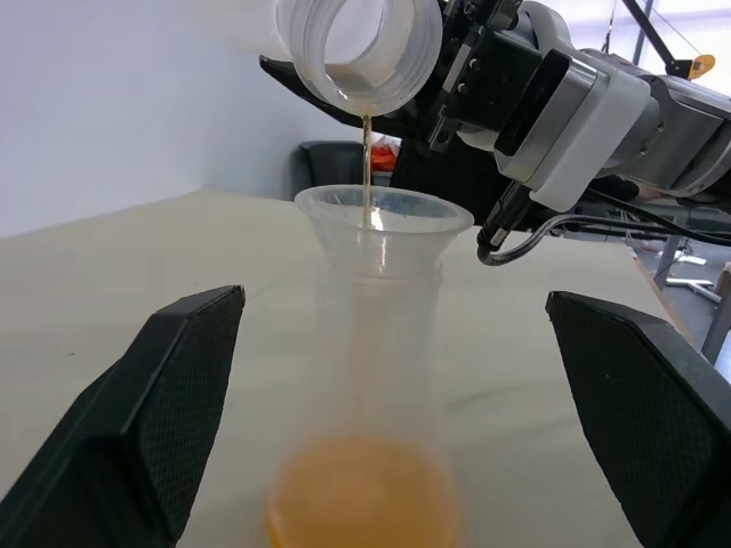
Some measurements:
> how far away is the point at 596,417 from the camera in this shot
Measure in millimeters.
About 80 mm.
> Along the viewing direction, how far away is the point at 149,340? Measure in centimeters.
About 7 cm.
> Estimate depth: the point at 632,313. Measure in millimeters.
About 82 mm.
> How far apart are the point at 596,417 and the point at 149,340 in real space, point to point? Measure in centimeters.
About 8 cm.
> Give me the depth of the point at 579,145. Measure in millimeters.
About 151 mm.
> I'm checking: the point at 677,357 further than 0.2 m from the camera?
No.
